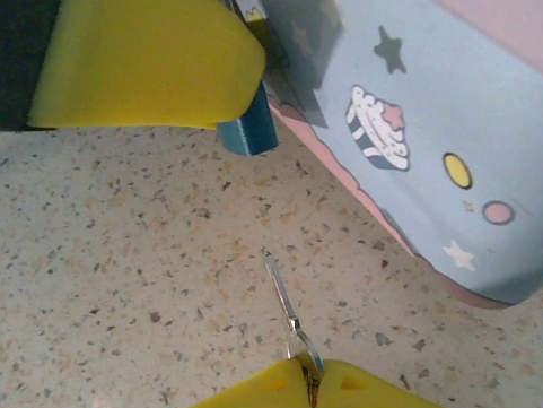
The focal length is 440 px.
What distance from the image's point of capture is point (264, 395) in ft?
0.247

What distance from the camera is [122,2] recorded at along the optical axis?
0.067 metres

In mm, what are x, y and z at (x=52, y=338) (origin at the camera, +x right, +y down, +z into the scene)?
(-73, 45, 150)

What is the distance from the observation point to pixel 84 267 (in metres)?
0.158

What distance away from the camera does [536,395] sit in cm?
10.0

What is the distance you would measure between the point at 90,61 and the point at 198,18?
0.019m

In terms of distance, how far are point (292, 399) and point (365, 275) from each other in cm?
5.9

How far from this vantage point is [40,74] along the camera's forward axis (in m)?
0.065

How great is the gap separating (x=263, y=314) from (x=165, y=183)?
2.43 inches

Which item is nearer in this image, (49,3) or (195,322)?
(49,3)

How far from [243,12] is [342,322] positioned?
83 mm

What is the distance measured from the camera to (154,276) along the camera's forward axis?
0.148 meters

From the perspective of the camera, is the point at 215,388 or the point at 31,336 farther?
the point at 31,336

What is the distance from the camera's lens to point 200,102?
0.084 meters

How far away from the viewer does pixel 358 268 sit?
127 millimetres

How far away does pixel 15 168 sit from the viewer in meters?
0.189

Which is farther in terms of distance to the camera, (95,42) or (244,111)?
(244,111)

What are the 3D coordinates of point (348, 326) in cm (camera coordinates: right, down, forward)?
(2.2, 3.4, 12.1)

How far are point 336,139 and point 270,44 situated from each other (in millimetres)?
26

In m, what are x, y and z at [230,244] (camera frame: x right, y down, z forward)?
(-0.013, 0.013, 0.143)

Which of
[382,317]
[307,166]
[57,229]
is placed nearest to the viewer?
[382,317]

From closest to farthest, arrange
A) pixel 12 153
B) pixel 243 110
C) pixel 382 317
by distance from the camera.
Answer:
pixel 243 110 < pixel 382 317 < pixel 12 153

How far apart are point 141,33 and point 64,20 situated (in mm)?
11
